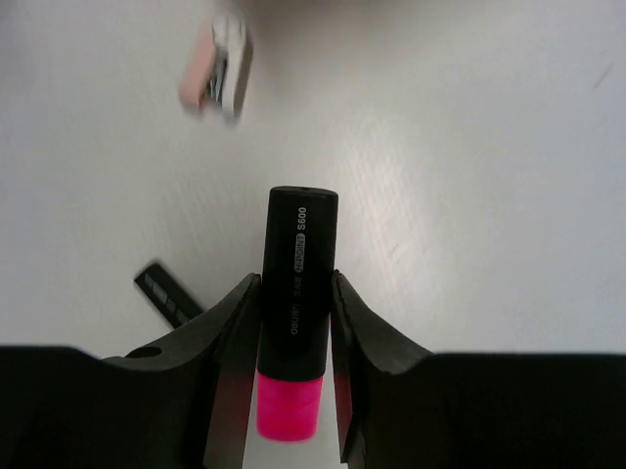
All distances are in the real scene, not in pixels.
(1) Judging from the image, how far is the spot at (294, 430) from the spot at (134, 263)?
Solution: 7.9 in
(2) Please estimate how far the spot at (473, 333) lies from the spot at (110, 419).
Solution: 11.1 in
(3) How far back from the lens is the spot at (17, 118)?
Solution: 11.4 in
(4) Find the distance between the spot at (473, 333) and the camera.
Solution: 11.1 in
(5) Which is the closer of the two, the spot at (294, 430) or the spot at (580, 65)?
Solution: The spot at (294, 430)
(6) Between the spot at (17, 118) and the spot at (580, 65), how far is it?
Solution: 16.8 in
(7) How much distance separates the camera from the spot at (134, 263)?
Solution: 11.3 in
